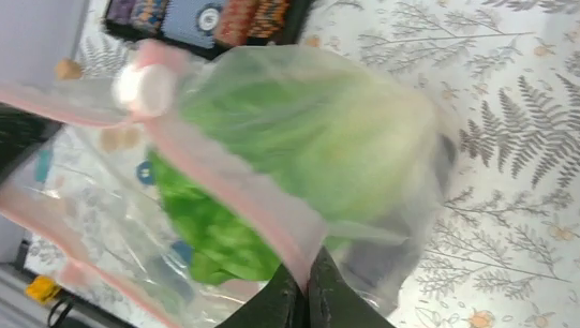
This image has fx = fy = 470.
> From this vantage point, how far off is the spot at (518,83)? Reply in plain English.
Relative to the camera, the spot at (518,83) sits at a depth of 41.4 cm.
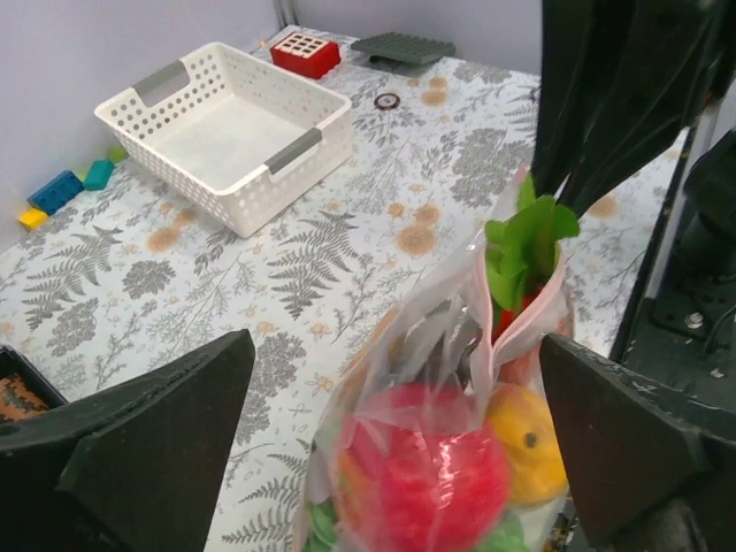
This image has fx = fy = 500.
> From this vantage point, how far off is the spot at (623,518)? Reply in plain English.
Relative to the camera, the spot at (623,518) sits at a depth of 9.0 cm.
